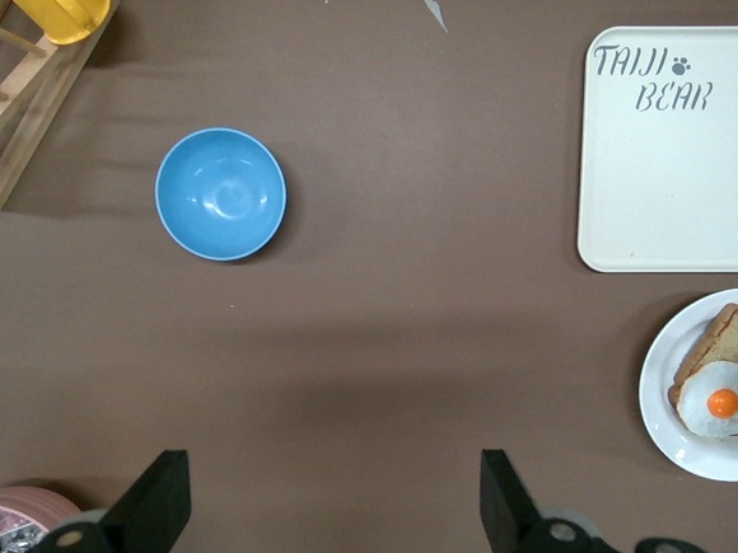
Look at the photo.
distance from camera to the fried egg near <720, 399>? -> Roughly 53.8 cm.
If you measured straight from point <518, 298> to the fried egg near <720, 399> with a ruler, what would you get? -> Roughly 24.3 cm.
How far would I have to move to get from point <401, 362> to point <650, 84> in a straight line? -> Roughly 41.6 cm.
